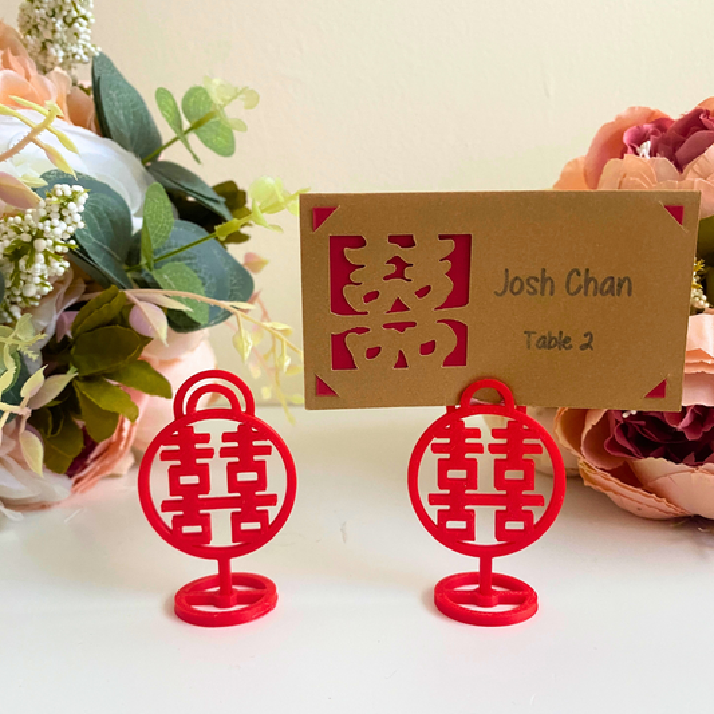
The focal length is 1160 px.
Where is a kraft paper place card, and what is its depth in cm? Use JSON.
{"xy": [496, 298], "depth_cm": 26.0}
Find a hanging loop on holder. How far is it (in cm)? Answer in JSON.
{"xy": [213, 387], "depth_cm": 26.8}
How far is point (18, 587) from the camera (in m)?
0.279
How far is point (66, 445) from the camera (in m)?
0.310
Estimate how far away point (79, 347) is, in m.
0.301
